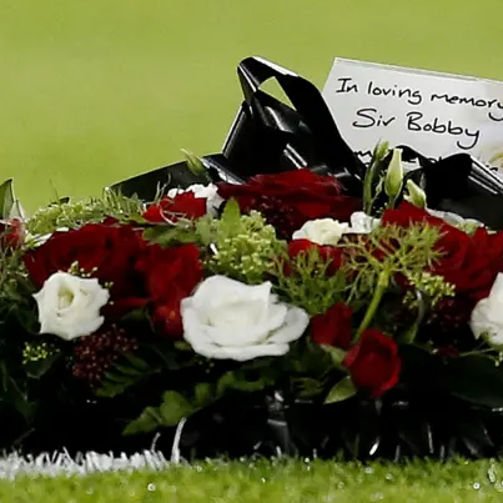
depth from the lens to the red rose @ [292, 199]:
95 centimetres.
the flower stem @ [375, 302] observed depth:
85 centimetres.
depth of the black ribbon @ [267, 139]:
107 centimetres.
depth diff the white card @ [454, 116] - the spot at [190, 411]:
27 centimetres.
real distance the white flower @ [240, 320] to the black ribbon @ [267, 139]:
24 centimetres.
